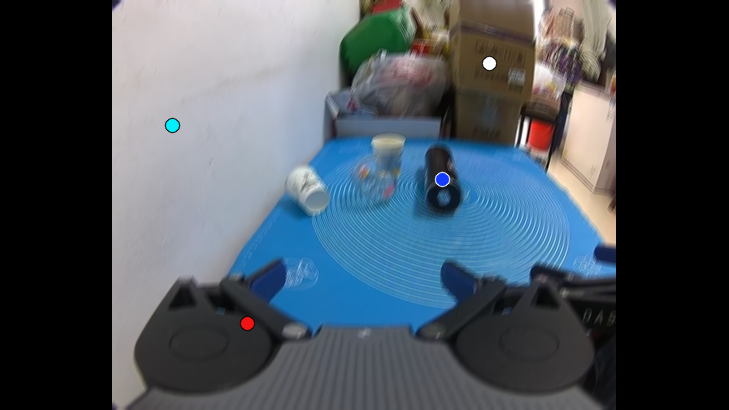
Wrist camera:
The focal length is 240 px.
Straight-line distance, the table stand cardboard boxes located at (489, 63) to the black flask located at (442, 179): forty-nine centimetres.
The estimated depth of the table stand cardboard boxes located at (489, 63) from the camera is fifty-four centimetres.
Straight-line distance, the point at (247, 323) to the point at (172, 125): twenty-nine centimetres.
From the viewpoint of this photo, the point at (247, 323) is six centimetres away.
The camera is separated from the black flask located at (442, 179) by thirty-seven centimetres.
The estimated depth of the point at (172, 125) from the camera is twenty-one centimetres.
